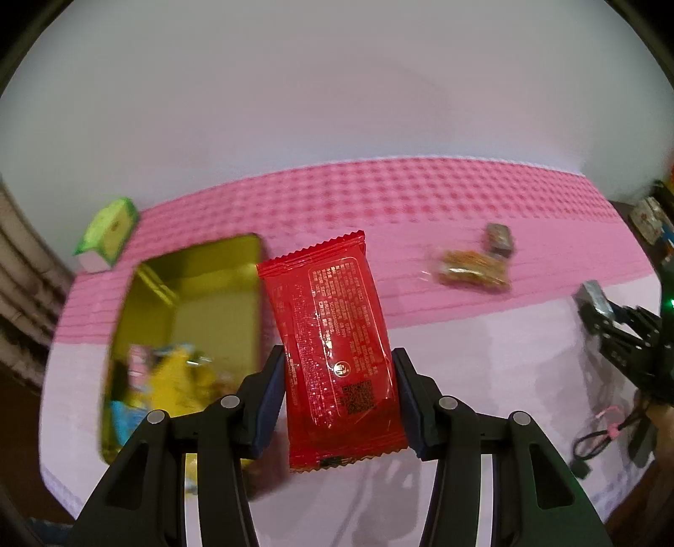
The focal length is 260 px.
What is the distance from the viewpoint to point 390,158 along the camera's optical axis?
392 millimetres

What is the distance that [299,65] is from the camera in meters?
0.264

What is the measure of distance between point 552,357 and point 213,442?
27.5cm

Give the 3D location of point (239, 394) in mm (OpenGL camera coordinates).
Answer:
(-34, -38, -79)

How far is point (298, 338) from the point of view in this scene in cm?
10.7

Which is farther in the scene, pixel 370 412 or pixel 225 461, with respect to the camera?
pixel 370 412

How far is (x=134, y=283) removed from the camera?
0.753 ft

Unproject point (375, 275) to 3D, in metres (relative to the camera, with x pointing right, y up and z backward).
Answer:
(0.038, 0.009, -0.256)

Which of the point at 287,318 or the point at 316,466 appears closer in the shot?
the point at 316,466

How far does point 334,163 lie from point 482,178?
0.808ft

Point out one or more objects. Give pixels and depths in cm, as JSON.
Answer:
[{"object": "red packet", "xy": [332, 353], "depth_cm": 10.3}, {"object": "open tin", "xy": [185, 294], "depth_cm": 26.4}]

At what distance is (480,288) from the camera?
0.235 meters

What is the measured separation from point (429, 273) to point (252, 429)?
8.92 inches

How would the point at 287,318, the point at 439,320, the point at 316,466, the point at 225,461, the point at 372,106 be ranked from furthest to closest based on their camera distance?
the point at 372,106 → the point at 439,320 → the point at 287,318 → the point at 316,466 → the point at 225,461

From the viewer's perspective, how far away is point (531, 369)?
17.9cm

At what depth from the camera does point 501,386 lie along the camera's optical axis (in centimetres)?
17.7

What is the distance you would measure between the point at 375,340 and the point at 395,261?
0.566 ft

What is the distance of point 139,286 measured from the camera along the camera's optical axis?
0.237m
